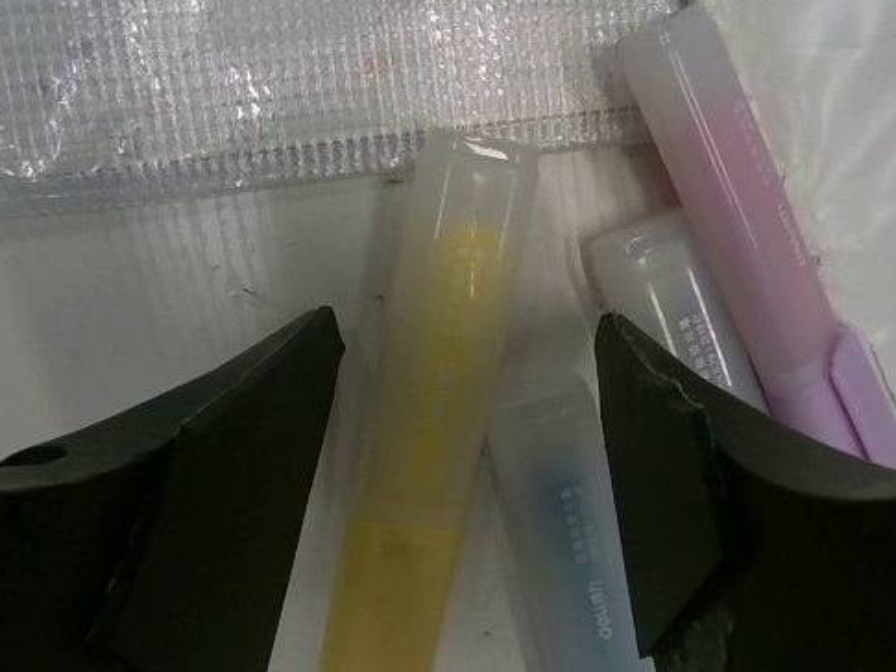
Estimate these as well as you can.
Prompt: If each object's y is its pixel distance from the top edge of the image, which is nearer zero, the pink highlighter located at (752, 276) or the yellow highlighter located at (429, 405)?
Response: the pink highlighter

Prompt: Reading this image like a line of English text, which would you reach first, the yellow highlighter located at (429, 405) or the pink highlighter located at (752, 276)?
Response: the yellow highlighter

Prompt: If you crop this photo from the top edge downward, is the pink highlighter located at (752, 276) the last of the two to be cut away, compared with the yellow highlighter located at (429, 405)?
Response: no

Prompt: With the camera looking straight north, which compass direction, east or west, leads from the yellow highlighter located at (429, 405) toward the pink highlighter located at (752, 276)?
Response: east

